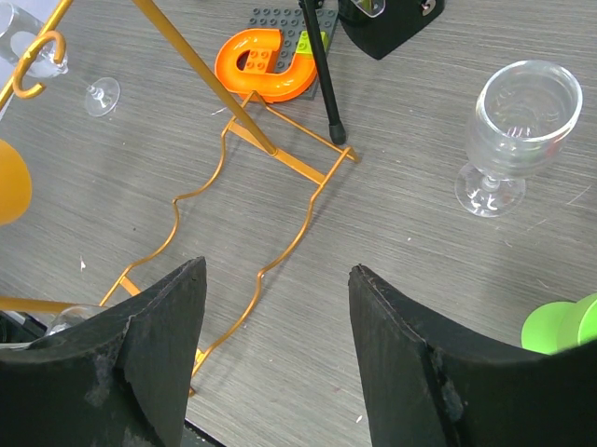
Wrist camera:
Is it point column 127, row 303 or point column 466, row 376 that's farther from the camera?

Point column 127, row 303.

Which is nearer to the camera, would you say: point column 578, row 327 or point column 74, row 226?

Point column 578, row 327.

Of point column 27, row 223 and point column 548, row 171, which is a longer way from the camera?

Point column 27, row 223.

What's the range from the camera to point column 227, row 101?

358 mm.

